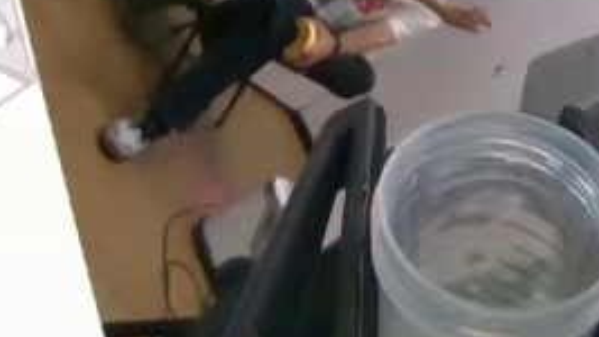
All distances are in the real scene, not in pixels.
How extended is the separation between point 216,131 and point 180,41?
0.420 meters

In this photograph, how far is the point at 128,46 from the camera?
2.487 meters

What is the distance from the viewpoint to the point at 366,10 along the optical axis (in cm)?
248.2

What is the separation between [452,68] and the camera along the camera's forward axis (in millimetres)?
3455

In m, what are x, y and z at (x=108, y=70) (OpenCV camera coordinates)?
(-0.549, -0.288, 2.260)

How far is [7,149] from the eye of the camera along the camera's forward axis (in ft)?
1.344

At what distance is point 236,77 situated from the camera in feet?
6.966

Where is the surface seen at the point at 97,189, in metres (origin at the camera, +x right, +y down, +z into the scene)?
(-0.479, 0.052, 1.868)

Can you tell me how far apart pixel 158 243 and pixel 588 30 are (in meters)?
2.259

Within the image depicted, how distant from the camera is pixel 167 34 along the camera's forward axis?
2838mm

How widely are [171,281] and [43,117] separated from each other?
1510 millimetres

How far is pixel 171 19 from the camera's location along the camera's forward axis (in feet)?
9.672

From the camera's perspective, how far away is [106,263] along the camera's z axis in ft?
5.684

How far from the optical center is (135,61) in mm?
2455

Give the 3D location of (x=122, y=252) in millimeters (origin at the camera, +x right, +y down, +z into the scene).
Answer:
(-407, 199, 1806)
